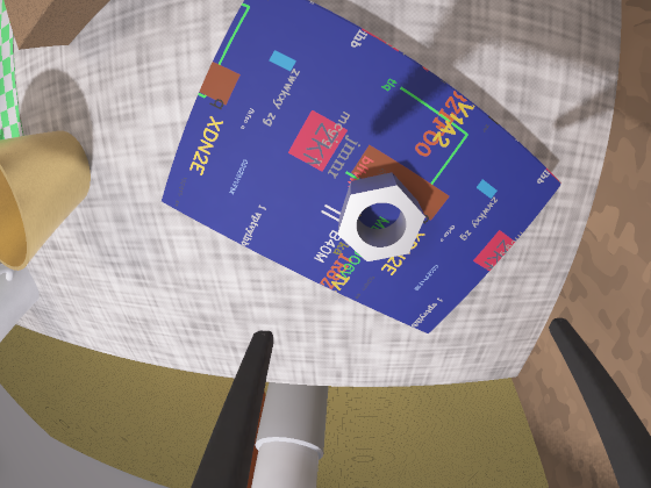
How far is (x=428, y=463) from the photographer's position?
1.910 m

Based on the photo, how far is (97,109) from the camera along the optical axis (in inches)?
6.96

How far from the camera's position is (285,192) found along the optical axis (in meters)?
0.173

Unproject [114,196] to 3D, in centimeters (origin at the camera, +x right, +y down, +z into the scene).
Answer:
(-16.4, -3.5, 21.1)

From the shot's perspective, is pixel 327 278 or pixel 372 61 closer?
pixel 372 61

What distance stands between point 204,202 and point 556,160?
0.229 metres

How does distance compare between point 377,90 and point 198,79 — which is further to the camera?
point 198,79

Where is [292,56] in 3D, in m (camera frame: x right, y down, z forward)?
(-0.017, -0.090, 0.136)

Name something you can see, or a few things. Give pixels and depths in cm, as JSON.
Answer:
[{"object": "cup", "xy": [36, 186], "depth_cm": 14.1}, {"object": "nut", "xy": [387, 236], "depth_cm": 17.1}, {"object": "book", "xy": [334, 128], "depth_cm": 15.4}]

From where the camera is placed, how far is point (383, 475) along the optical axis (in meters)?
2.062

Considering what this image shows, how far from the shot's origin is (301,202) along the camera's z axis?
0.176 metres

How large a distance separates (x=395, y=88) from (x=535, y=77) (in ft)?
0.318

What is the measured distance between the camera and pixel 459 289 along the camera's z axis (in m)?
0.198

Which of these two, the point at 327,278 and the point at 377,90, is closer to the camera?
the point at 377,90

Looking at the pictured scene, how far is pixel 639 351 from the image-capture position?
0.124 metres

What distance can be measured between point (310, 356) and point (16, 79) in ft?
1.217

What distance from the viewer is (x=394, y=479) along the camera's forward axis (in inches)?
83.11

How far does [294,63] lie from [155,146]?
0.115 metres
